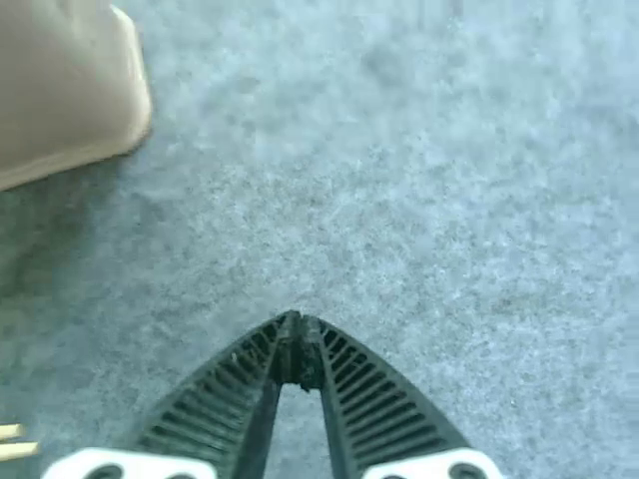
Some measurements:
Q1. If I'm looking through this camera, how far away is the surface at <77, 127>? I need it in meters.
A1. 0.172

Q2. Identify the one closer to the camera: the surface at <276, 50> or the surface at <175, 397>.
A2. surface at <175, 397>

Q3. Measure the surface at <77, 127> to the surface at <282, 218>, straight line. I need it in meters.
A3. 0.085

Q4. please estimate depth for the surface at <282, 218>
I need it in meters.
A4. 0.173

